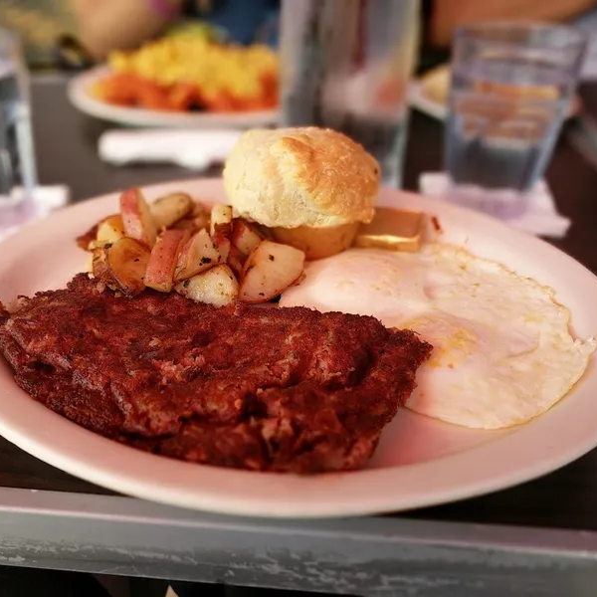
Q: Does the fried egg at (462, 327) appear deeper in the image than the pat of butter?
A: no
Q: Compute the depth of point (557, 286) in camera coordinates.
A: 0.40 m
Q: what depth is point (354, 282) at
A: 0.40 m
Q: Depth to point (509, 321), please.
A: 0.38 m
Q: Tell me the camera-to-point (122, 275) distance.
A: 0.39 m
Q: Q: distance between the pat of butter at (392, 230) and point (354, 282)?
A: 0.05 m
